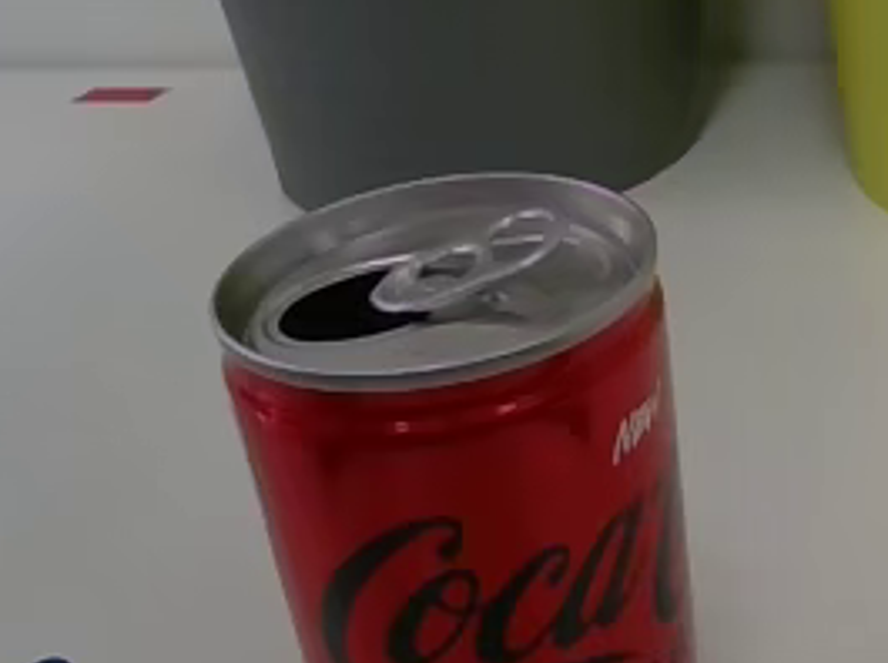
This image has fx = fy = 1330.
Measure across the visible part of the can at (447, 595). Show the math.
Physical size: about 4.7 cm
Edge pixels: (292, 615), (685, 566)
Size in pixels = sqrt((685 - 292)^2 + (615 - 566)^2) = 396 px
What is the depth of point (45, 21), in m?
0.66
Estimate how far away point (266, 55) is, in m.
0.42
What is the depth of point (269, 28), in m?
0.41
